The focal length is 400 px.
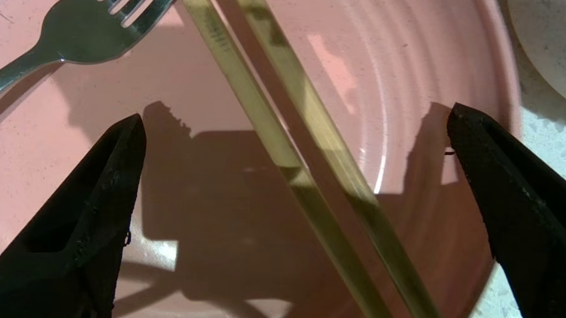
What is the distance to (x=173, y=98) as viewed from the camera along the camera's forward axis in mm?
139

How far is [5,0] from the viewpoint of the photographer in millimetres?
136

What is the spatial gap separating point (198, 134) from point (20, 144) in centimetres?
6.4

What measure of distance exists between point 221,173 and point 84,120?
5.3 centimetres

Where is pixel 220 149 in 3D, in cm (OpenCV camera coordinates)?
(-2.2, -0.3, 13.7)

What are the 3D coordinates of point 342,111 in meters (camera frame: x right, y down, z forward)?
(0.018, -0.015, 0.128)

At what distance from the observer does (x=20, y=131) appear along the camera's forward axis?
13.9 centimetres

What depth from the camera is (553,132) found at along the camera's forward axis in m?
0.148

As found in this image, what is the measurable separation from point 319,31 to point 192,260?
85 millimetres

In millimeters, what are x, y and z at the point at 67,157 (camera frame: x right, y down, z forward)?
(-76, 0, 140)

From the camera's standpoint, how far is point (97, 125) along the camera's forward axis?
0.139m

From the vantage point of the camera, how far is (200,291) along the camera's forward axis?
0.133 m

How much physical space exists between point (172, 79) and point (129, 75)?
15 mm

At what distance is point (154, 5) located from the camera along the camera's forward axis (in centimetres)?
13.0

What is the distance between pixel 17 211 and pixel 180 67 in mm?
77

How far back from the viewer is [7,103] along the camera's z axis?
5.46 inches

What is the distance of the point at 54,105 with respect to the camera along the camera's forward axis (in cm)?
13.9

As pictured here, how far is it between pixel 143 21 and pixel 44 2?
3.9cm
